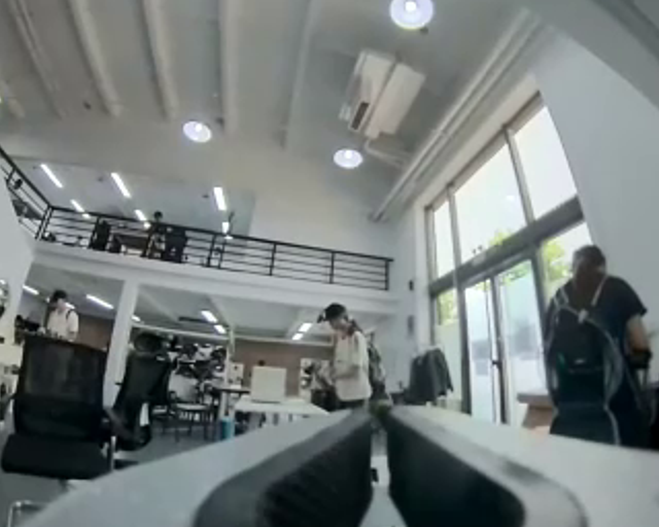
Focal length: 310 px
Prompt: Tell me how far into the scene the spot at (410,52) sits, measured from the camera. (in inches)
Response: Somewhere near 164.0in.

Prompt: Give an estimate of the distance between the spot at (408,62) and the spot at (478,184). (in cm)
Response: Just about 228.7cm.

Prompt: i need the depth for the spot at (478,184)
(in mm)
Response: About 4575mm from the camera.

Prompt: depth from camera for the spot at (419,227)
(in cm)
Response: 590.2cm or so.

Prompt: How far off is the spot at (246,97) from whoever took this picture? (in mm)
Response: The spot at (246,97) sits about 5510mm away.

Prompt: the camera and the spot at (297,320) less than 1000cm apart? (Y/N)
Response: Y

